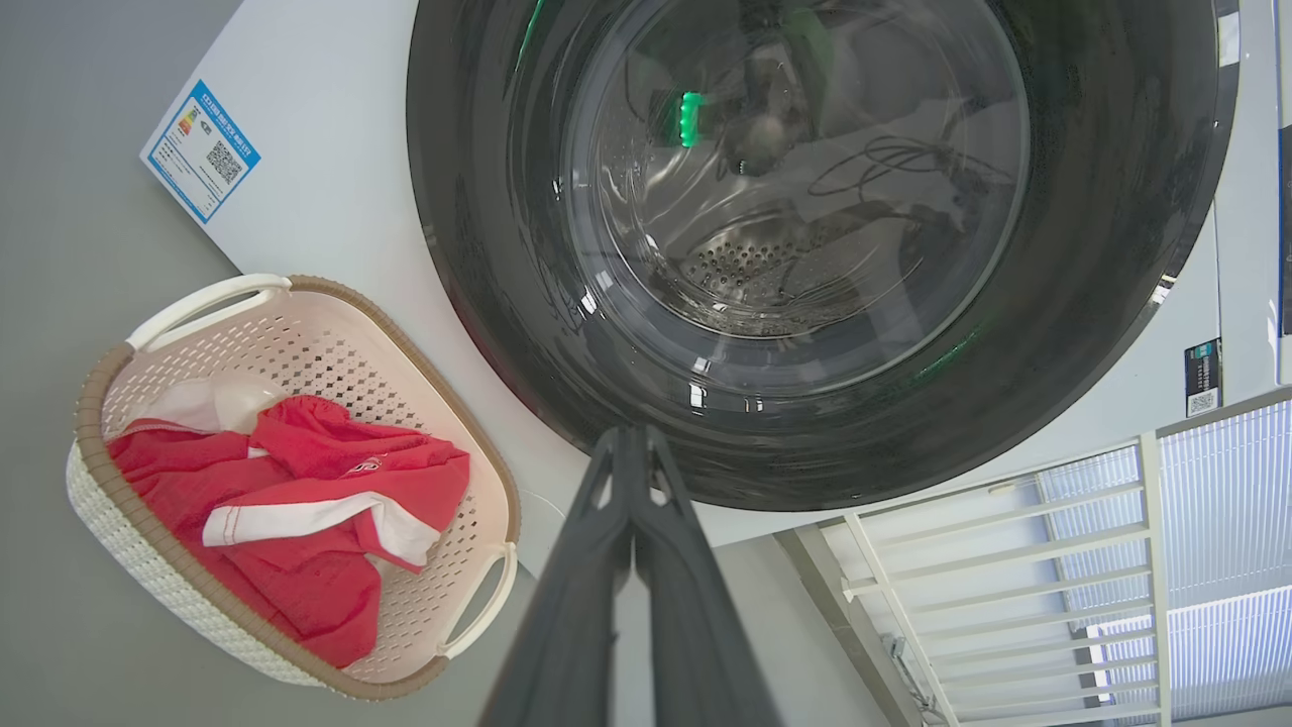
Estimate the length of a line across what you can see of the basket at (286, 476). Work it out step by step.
Real size ≈ 28.5 cm
Edges: (144, 323), (455, 656)
Size in the image = √((455 - 144)² + (656 - 323)²) = 456 px
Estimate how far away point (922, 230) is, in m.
0.316
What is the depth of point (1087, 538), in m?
1.221
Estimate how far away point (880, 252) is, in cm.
33.2
